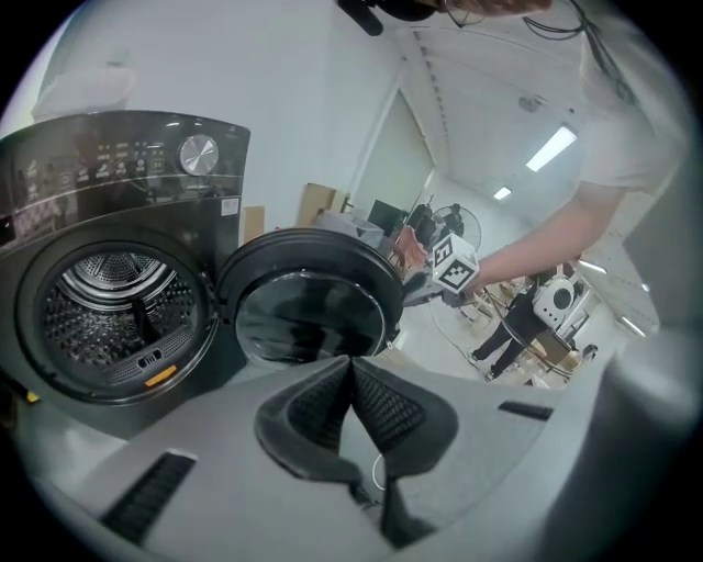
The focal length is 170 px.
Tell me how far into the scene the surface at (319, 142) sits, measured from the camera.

Its depth is about 1.121 m.

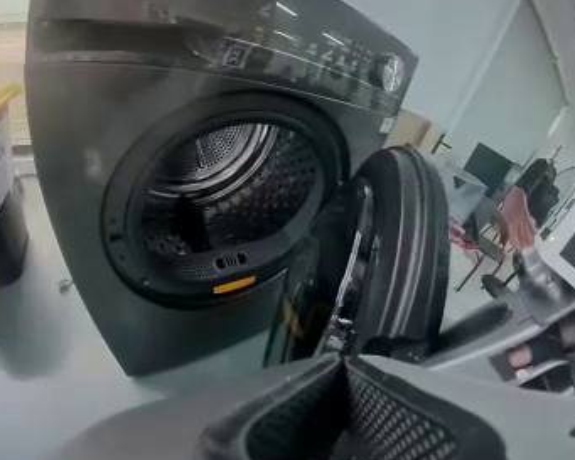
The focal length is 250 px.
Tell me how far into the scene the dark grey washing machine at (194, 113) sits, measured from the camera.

Its depth is about 0.313 m.

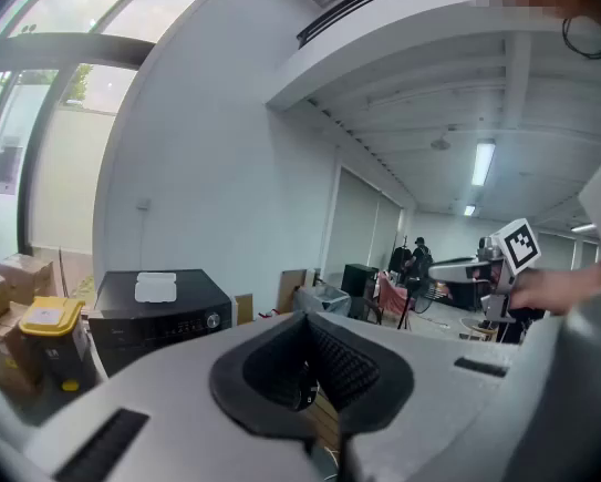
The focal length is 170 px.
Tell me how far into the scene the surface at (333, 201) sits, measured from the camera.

Its depth is about 2.337 m.

